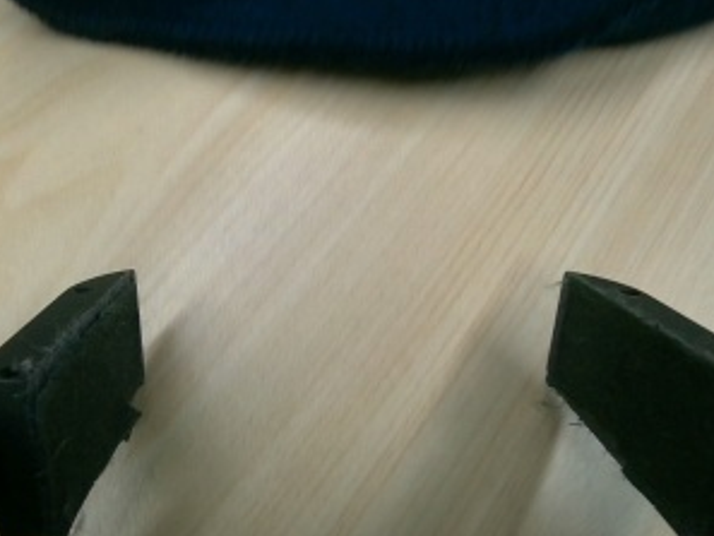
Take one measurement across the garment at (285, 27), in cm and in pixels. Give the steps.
Physical size ≈ 17.2 cm
Edge pixels: (54, 27), (688, 27)
Size in pixels = 688 − 54 = 634 px
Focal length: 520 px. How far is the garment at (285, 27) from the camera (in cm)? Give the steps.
Distance from the camera = focal length × physical size / size in pixels = 520 × 17.2 / 634 = 14.1 cm
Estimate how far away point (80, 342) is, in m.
0.07
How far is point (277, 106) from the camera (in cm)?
13.2
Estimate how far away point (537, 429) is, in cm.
10.3
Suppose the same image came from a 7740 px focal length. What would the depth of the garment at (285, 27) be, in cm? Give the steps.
Distance from the camera = focal length × physical size / size in pixels = 7740 × 17.2 / 634 = 210.0 cm
